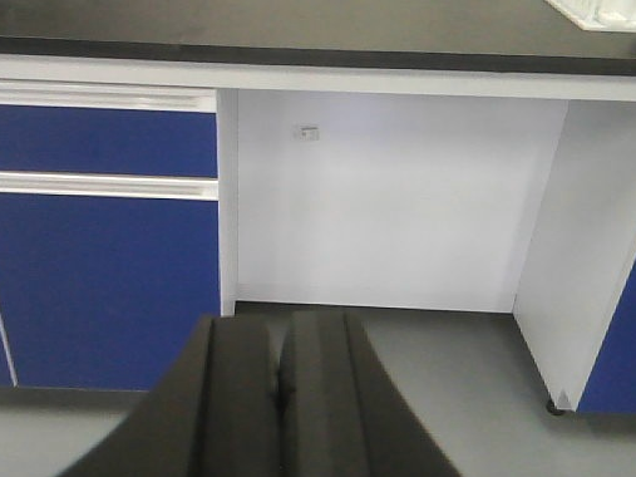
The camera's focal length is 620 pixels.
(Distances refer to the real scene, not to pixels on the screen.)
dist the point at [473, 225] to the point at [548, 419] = 0.4 metres
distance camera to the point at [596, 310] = 1.1 metres
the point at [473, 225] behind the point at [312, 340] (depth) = 1.3 metres
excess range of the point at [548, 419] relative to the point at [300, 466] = 1.2 metres
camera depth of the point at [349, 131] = 1.2 metres
